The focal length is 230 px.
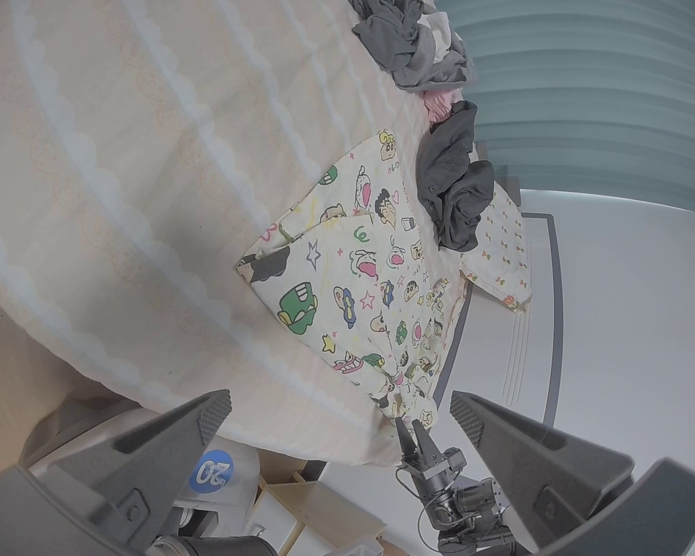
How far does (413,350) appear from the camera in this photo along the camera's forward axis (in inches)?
19.64

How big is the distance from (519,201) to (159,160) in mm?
1719

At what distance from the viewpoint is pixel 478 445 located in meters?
0.072

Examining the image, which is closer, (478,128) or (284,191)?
(284,191)

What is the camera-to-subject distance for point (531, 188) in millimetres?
1351

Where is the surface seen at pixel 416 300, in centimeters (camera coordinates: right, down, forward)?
(14.5, 4.7, 48.2)

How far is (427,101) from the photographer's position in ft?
1.522

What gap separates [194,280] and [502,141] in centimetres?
182.2

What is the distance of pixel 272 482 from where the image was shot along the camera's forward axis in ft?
2.373

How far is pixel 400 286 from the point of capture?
0.416m

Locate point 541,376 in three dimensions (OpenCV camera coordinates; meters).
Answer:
(0.736, 0.368, 0.696)

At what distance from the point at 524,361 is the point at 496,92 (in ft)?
4.567

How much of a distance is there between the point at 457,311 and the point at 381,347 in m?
0.690

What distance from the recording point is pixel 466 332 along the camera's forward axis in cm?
94.2

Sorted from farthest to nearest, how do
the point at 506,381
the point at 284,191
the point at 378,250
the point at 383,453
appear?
1. the point at 506,381
2. the point at 383,453
3. the point at 378,250
4. the point at 284,191

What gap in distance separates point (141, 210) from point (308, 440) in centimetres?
31.1

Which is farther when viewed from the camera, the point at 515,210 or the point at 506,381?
the point at 515,210

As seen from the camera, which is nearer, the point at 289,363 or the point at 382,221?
the point at 289,363

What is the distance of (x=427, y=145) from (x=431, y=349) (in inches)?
18.34

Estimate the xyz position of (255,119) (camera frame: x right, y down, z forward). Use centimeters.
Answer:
(-7.4, -13.0, 16.3)

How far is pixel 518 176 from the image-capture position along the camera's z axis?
1.369m

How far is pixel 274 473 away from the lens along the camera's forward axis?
767mm

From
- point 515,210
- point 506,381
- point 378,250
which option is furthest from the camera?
point 515,210
